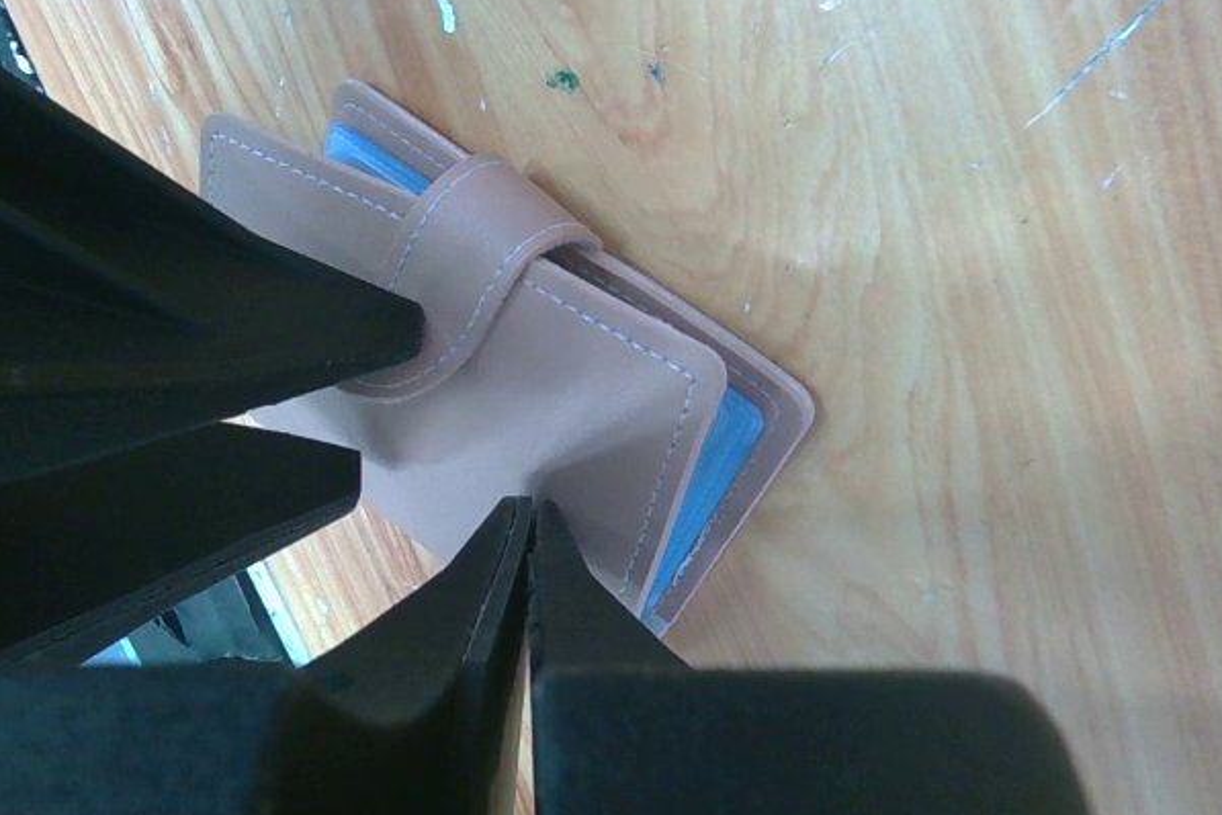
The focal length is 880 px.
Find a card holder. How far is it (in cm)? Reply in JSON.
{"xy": [580, 396], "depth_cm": 13.4}
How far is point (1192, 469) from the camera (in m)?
0.108
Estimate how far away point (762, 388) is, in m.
0.137
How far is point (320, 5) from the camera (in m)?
0.162
